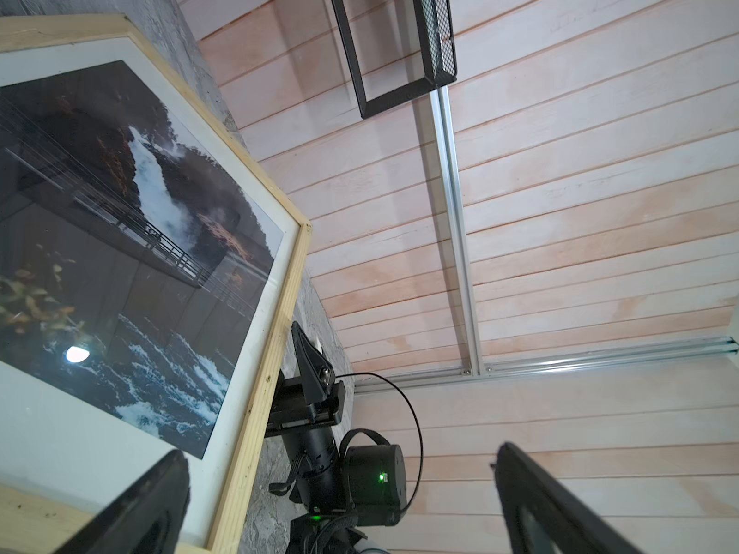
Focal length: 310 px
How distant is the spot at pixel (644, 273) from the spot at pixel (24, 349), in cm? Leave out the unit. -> 102.2
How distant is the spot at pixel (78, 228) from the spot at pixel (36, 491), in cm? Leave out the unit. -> 14.1
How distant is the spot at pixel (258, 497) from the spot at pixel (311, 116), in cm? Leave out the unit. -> 61.1
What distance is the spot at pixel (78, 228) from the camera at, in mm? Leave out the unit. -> 187
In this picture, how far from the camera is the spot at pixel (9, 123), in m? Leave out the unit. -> 0.169
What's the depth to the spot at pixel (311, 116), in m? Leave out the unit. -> 0.589
